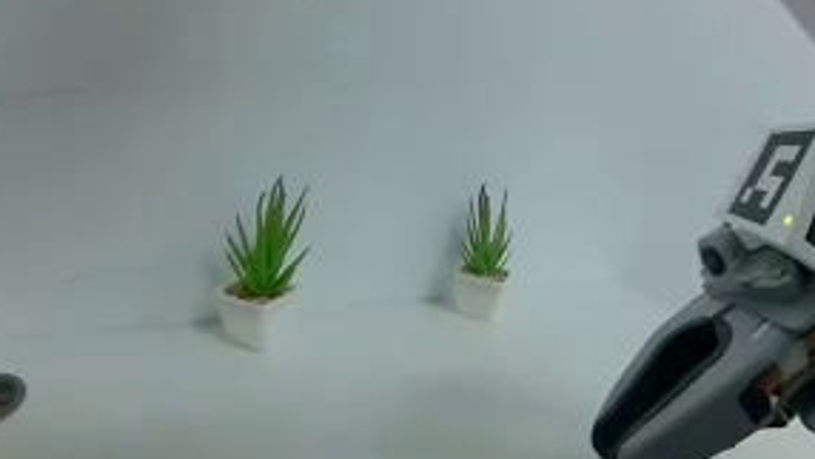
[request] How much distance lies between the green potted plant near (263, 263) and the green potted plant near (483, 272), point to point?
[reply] 21.7 centimeters.
